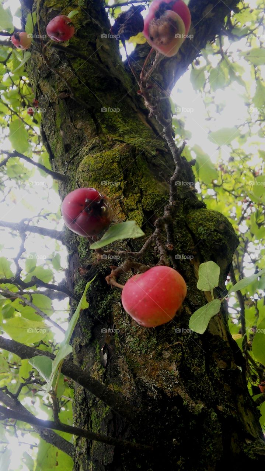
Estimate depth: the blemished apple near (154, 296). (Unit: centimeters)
34.1 cm
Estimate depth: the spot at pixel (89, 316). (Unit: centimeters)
44.4 cm
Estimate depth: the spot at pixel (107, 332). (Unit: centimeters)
42.2 cm
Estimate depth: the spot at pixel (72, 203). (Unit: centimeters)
38.0 cm
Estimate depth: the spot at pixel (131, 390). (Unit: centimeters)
37.6 cm
